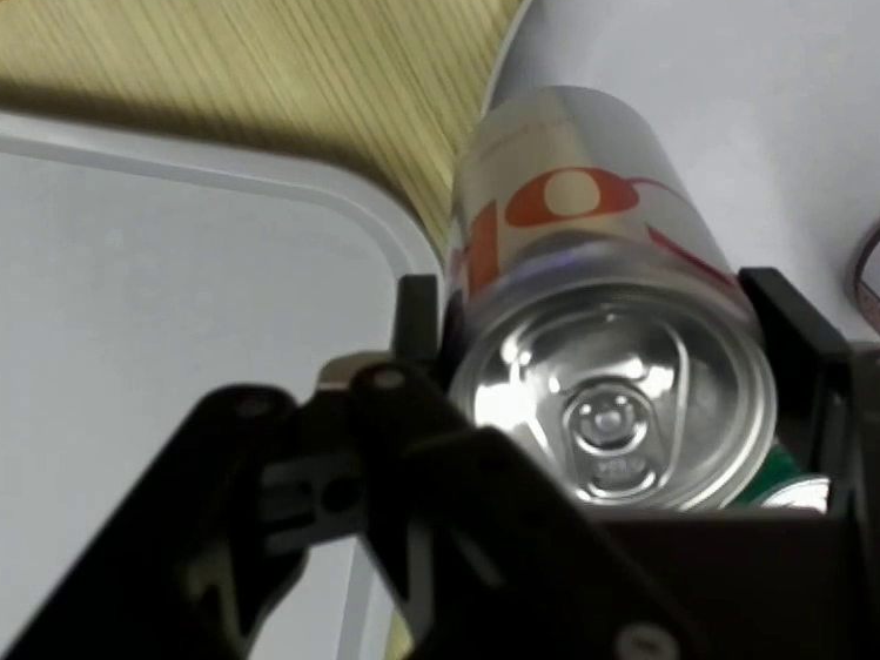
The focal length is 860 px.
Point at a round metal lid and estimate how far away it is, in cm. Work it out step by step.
Location: (619, 376)
Edges: (524, 310), (750, 478)
Apparent size = √((750 − 524)² + (478 − 310)²) = 282 px
Actual size ≈ 4.8 cm
Depth = focal length × actual size / apparent size = 860 × 4.8 / 282 = 14.6 cm
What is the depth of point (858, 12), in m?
0.274
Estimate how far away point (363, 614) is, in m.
0.361
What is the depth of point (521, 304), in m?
0.140
